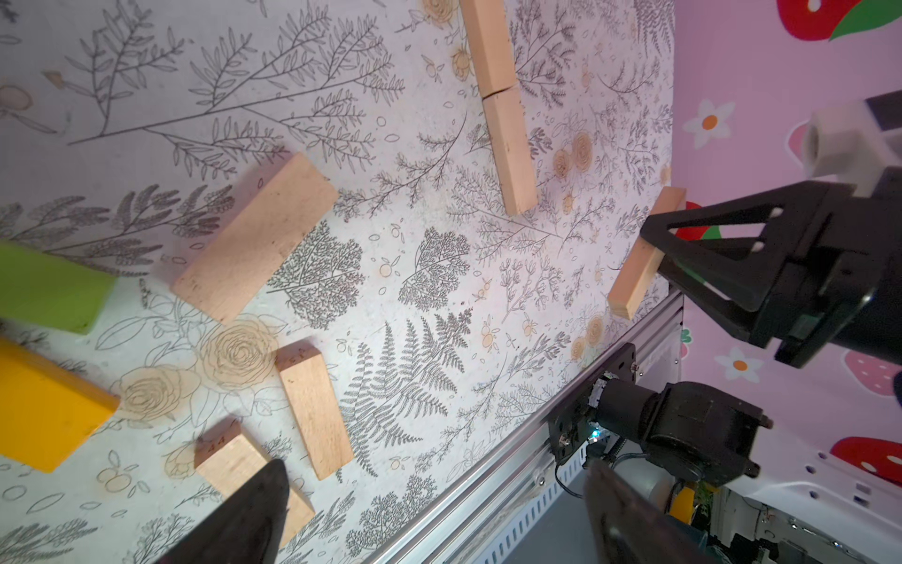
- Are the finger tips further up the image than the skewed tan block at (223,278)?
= no
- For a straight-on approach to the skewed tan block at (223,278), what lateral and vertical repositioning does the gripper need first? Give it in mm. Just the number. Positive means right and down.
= (-106, -24)
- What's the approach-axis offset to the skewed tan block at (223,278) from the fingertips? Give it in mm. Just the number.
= 79
